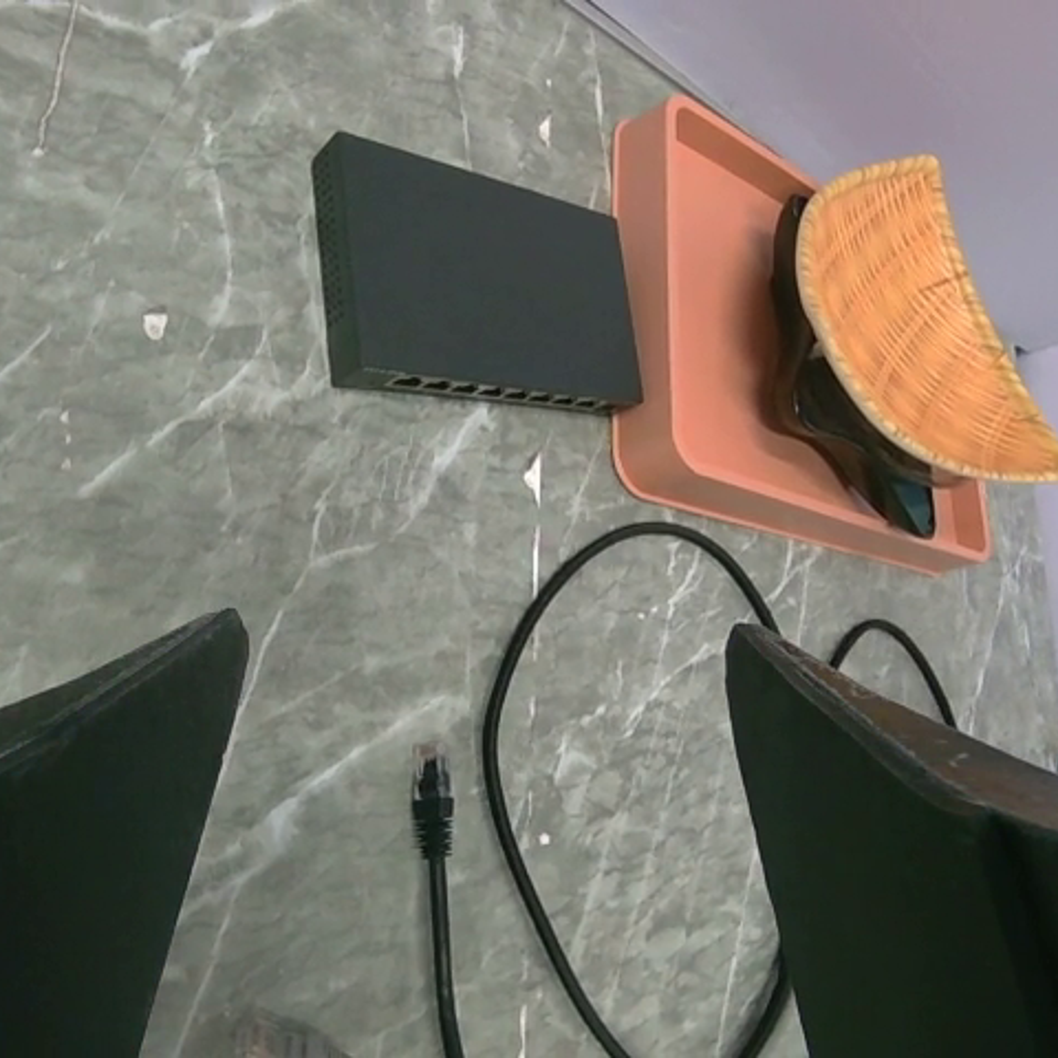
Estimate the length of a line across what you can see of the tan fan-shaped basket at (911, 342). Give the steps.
Real size ≈ 19.5 cm
Edge pixels: (844, 177), (984, 477)
Apparent size = sqrt((984 - 844)^2 + (477 - 177)^2) = 331 px
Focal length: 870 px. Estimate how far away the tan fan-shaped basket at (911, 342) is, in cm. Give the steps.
Distance = focal length * real size / apparent size = 870 * 19.5 / 331 = 51.3 cm
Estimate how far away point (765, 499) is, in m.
0.46
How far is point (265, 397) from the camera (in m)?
0.33
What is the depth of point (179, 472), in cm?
30.3
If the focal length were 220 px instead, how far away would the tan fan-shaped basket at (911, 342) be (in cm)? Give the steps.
Distance = focal length * real size / apparent size = 220 * 19.5 / 331 = 13.0 cm
